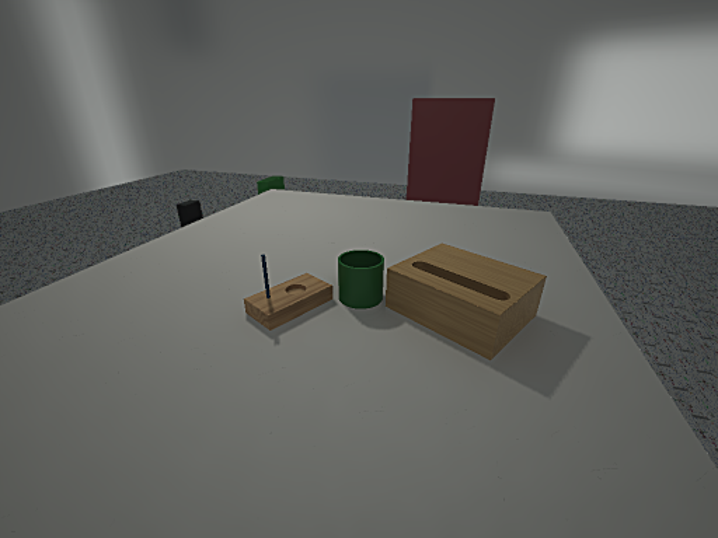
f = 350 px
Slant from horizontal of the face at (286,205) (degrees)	0
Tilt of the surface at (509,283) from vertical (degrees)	90
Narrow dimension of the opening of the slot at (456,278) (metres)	0.020
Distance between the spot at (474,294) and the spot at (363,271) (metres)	0.120
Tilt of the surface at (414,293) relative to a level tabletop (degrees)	90
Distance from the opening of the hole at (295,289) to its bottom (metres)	0.006
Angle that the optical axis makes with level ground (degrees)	26
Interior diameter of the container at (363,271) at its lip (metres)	0.049
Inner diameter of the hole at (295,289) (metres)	0.025
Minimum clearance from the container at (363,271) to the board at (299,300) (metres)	0.007
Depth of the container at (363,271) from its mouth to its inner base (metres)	0.045
